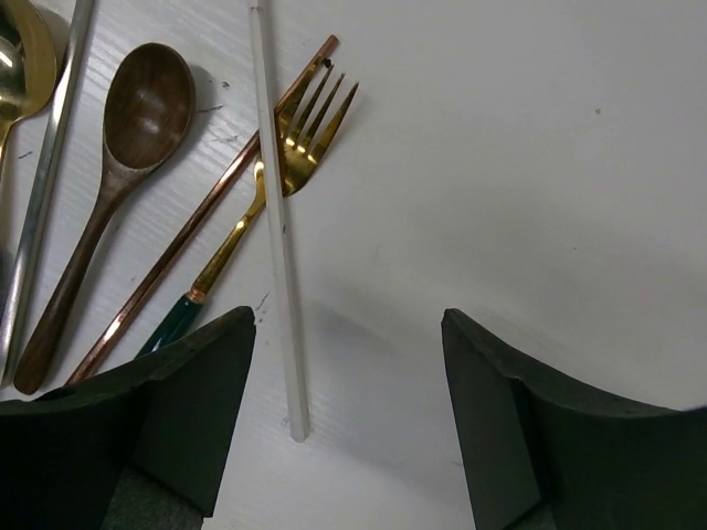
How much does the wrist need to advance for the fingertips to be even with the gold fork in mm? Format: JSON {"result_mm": 69}
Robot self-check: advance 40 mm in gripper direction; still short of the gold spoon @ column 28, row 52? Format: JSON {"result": true}
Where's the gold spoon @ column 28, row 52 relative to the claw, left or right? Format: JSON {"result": "left"}
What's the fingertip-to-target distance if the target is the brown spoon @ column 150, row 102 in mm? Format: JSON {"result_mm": 111}
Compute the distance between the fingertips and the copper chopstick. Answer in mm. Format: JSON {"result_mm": 109}
